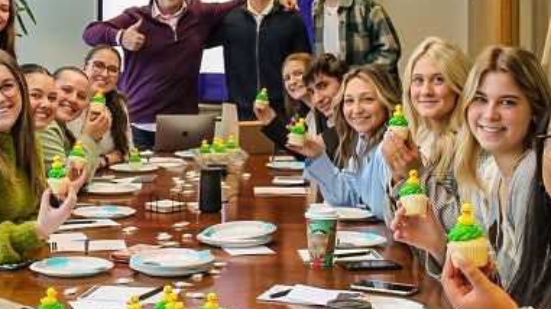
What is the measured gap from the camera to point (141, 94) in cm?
648

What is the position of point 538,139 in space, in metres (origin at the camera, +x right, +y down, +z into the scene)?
(0.46, -0.03, 1.90)

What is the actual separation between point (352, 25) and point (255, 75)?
734 millimetres

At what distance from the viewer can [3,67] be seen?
3175 millimetres

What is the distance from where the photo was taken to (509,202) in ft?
8.65

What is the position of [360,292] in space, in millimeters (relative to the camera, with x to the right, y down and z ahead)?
(198, 323, 2549)

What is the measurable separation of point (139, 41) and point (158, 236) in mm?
3171

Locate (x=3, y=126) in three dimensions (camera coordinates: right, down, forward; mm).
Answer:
(-812, -83, 3144)

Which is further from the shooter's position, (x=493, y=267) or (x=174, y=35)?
(x=174, y=35)

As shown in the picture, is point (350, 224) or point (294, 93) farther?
point (294, 93)

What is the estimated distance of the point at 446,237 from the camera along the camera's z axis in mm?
2626

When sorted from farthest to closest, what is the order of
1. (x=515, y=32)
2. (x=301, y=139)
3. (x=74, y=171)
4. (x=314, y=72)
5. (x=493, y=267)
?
1. (x=515, y=32)
2. (x=314, y=72)
3. (x=301, y=139)
4. (x=74, y=171)
5. (x=493, y=267)

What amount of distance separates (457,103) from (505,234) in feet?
2.84

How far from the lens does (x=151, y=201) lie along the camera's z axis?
4.00m

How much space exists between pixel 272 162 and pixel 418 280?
8.99ft

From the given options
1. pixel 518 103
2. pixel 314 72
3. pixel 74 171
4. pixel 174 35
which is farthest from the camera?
pixel 174 35

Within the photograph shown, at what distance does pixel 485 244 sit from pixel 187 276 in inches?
41.7

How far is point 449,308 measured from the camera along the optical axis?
2.44 m

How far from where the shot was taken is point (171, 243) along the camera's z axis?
125 inches

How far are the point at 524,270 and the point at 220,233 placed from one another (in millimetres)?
1366

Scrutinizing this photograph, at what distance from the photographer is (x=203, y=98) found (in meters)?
8.50

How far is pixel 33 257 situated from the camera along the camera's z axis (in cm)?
290

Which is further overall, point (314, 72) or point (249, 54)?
point (249, 54)
